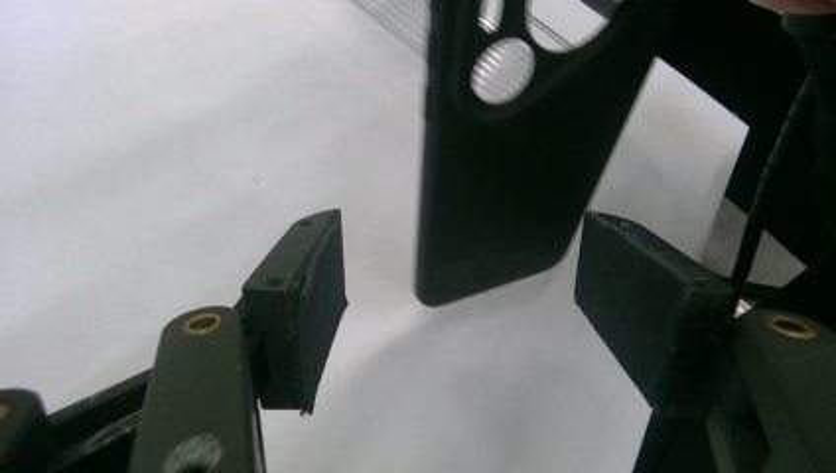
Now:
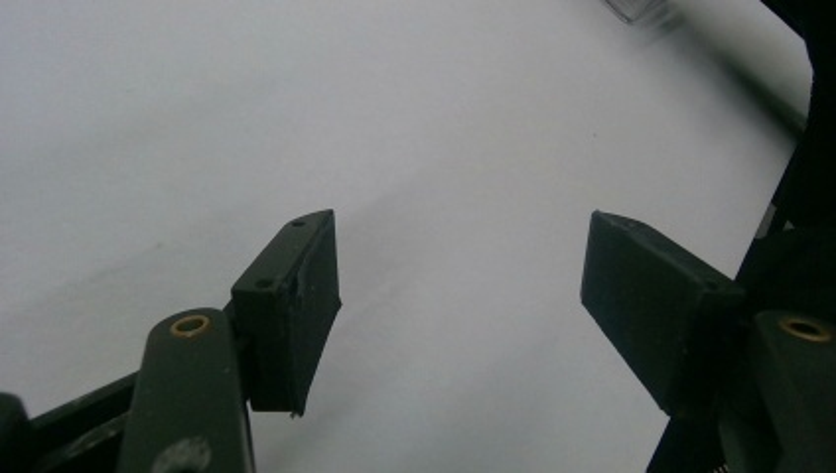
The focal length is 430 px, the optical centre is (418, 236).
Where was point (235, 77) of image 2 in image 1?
[52, 351]
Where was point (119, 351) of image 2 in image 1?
out of view
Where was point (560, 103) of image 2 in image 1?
hidden
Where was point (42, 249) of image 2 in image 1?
out of view
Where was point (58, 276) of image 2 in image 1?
out of view
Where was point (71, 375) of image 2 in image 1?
out of view
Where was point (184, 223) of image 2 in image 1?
out of view
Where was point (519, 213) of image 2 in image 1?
[396, 426]
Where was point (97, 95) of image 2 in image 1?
out of view
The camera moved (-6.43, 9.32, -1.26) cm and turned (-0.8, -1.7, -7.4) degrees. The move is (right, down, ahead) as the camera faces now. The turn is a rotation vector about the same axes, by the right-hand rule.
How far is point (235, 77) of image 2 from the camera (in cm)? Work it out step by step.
Same point in image 1: (52, 351)
Lens distortion: small
Corrected for the turn = (52, 351) rotated by (0.8, 1.7, 7.4) degrees = (63, 296)
Parallax in y = 296 - 77 = 219 px
Pixels from centre = 296 - 236 = 60 px
Depth = (focal length * move down - pixels from centre * move ahead) / parallax = (430 * 9.32 - 60 * (-1.26)) / 219 = (4007.6 - (-75.6)) / 219 = 4083.2 / 219 = 18.6 cm
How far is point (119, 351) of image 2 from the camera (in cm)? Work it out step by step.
Same point in image 1: out of view, so can't triangulate
Depth by eye ~ 13.0 cm
